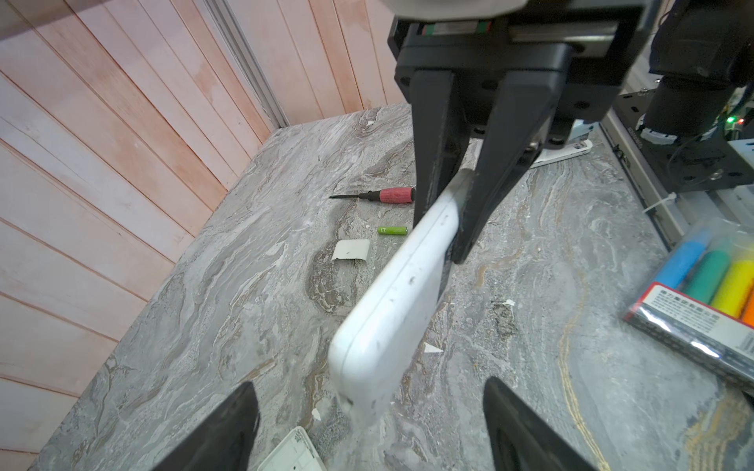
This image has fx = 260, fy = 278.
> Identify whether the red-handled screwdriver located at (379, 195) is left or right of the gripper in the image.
Right, as far as I can tell.
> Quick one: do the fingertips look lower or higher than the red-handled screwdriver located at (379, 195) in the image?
In the image, the fingertips appear lower than the red-handled screwdriver located at (379, 195).
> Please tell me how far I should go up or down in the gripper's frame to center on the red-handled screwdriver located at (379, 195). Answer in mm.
Go 38 millimetres down.
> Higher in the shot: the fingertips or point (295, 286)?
Point (295, 286) is higher in the shot.
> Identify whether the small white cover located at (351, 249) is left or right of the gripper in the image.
Left, as far as I can tell.
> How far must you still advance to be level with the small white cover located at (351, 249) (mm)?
269 millimetres ahead.
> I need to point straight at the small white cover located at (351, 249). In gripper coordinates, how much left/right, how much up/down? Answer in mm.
Move the gripper 21 millimetres left and 87 millimetres down.
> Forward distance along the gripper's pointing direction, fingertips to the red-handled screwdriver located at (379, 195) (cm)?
34.9 centimetres ahead.
